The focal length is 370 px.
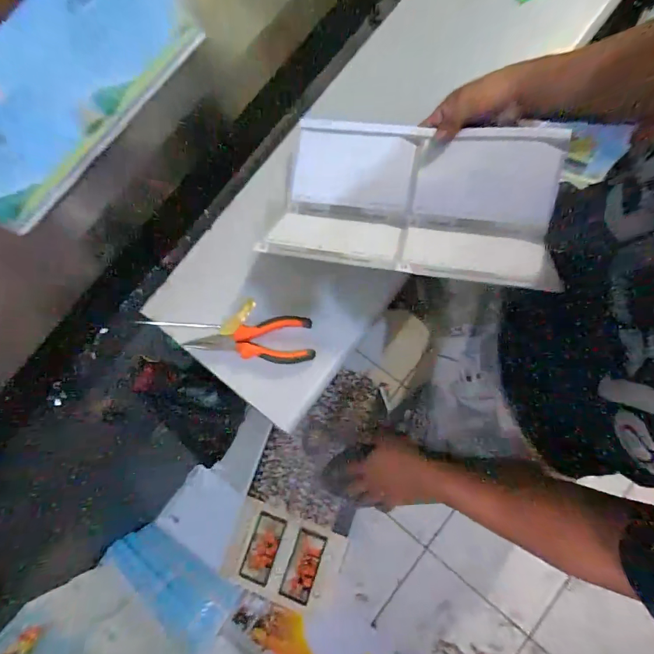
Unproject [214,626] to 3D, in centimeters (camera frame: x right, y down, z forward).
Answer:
(-27.9, 74.2, 92.5)

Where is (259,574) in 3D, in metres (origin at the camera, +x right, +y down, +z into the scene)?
(-0.182, 0.670, 1.012)

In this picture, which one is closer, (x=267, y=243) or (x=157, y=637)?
(x=267, y=243)

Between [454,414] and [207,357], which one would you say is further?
[454,414]

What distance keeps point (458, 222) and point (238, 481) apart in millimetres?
920

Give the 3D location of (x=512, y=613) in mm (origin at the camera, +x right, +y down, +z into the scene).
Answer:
(511, 789, 1029)

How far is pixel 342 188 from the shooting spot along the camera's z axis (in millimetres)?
470

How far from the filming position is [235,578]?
100.1 cm

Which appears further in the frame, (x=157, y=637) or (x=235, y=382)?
(x=157, y=637)

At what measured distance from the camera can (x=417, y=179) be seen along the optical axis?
17.50 inches

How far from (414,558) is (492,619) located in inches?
9.34

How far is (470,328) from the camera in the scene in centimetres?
52.5

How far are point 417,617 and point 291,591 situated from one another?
34.1 cm

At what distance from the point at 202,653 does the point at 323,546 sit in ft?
1.18

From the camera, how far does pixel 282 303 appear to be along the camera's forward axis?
475mm

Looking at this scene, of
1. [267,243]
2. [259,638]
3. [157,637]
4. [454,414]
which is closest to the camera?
[267,243]

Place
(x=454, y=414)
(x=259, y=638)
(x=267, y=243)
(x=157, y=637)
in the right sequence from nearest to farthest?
(x=267, y=243) → (x=454, y=414) → (x=157, y=637) → (x=259, y=638)

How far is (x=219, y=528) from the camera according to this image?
102.9cm

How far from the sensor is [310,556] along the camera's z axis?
40.18 inches

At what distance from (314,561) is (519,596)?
1.947 ft

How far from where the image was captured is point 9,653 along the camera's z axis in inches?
26.58

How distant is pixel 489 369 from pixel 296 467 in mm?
717

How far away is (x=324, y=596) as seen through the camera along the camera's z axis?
3.300 feet
